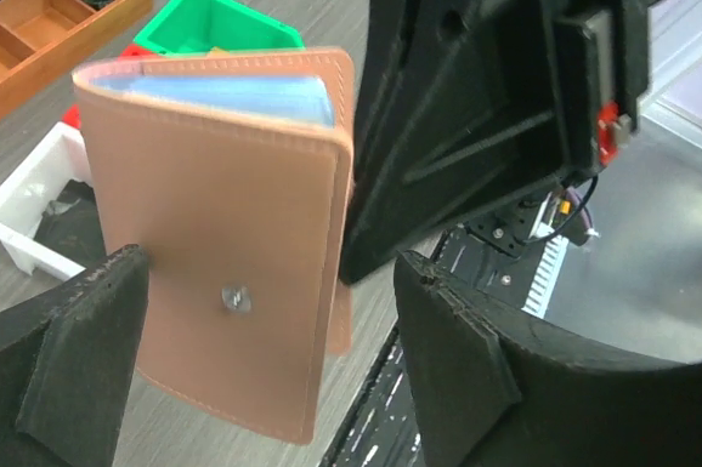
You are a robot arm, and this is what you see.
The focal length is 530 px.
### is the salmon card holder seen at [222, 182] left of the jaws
Yes.

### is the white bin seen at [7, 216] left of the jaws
Yes.

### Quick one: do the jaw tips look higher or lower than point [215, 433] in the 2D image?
Higher.

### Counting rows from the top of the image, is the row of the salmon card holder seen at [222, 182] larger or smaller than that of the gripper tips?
Smaller.

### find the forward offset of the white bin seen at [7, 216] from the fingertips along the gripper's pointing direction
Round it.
20 centimeters.

